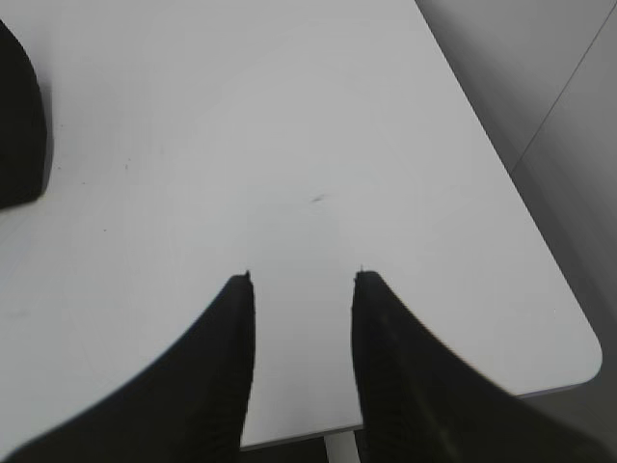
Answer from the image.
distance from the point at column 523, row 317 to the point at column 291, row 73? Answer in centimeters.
approximately 30.0 cm
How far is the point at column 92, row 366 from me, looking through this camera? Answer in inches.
approximately 12.3 in
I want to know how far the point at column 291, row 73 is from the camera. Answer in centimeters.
approximately 46.6 cm
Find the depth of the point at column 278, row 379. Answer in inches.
approximately 12.1 in
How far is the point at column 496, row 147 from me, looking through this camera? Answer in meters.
approximately 0.531 m
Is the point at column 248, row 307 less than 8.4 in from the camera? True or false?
true
